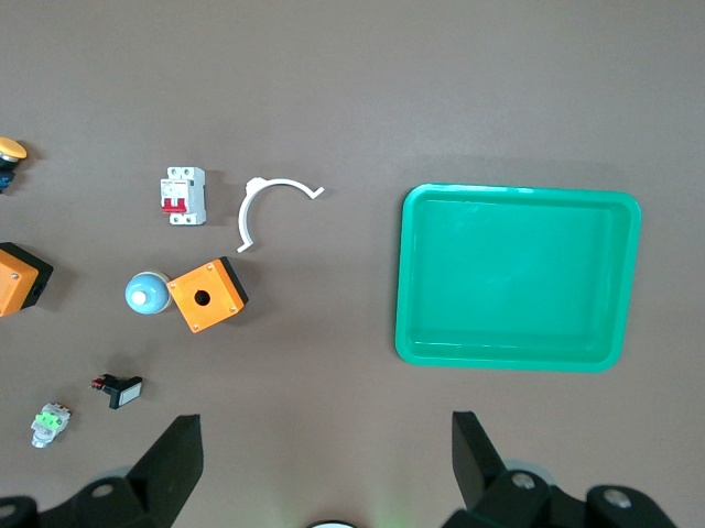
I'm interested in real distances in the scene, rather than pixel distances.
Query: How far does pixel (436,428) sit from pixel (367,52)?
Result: approximately 22.3 in
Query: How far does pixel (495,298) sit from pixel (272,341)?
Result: approximately 13.4 in
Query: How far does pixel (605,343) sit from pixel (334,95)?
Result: approximately 20.9 in
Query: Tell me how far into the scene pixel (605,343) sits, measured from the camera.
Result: approximately 24.5 in
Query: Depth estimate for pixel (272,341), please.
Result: approximately 25.6 in
